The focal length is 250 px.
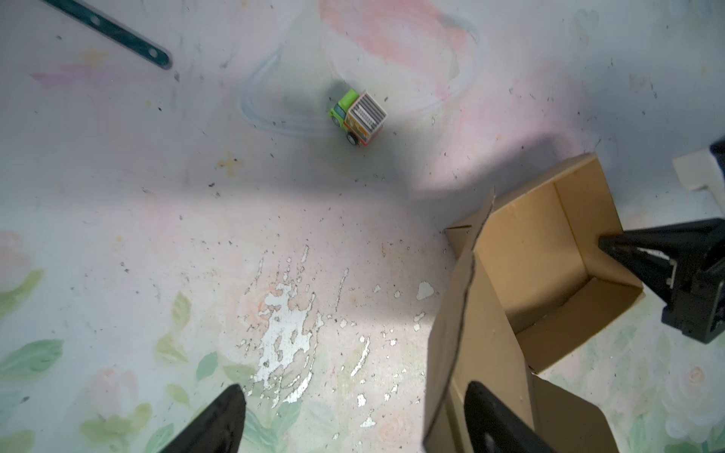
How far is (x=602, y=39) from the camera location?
0.330 m

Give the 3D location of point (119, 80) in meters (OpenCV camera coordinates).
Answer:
(-0.207, -0.139, 0.226)

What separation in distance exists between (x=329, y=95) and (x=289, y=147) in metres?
0.066

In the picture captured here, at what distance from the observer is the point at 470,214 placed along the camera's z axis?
0.940 feet

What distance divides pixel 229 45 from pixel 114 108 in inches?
4.50

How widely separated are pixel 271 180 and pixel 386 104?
0.145 m

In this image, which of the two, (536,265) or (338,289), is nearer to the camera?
(338,289)

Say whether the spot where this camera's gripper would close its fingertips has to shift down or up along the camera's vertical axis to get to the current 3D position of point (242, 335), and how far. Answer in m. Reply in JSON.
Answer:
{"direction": "down", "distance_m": 0.029}

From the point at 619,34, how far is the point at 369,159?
0.380 m

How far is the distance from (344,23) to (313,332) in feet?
0.986

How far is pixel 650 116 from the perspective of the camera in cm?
34.5

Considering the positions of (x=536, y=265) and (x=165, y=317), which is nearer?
(x=165, y=317)

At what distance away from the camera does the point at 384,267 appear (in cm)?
27.3

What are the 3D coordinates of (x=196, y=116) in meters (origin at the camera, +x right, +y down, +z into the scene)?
(-0.146, -0.115, 0.238)

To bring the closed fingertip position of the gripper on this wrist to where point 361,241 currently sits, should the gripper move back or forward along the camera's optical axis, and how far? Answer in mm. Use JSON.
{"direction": "forward", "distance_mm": 174}

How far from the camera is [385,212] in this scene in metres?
0.273

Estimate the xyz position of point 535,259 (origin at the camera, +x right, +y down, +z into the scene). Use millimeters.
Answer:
(220, 14, 305)

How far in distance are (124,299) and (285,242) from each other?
147 millimetres

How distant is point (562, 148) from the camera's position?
1.041ft

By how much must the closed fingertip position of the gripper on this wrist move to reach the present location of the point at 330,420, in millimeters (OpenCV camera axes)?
(-22, 116, 169)

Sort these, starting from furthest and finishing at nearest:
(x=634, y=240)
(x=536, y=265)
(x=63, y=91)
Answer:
1. (x=536, y=265)
2. (x=634, y=240)
3. (x=63, y=91)

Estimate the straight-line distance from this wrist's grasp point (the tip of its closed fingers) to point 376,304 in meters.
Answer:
0.180

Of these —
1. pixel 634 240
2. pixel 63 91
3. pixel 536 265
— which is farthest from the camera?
pixel 536 265

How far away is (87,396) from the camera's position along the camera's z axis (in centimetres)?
22.3

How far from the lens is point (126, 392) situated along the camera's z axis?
22.9 centimetres

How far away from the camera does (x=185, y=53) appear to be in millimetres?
236

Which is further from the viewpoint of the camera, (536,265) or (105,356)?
(536,265)
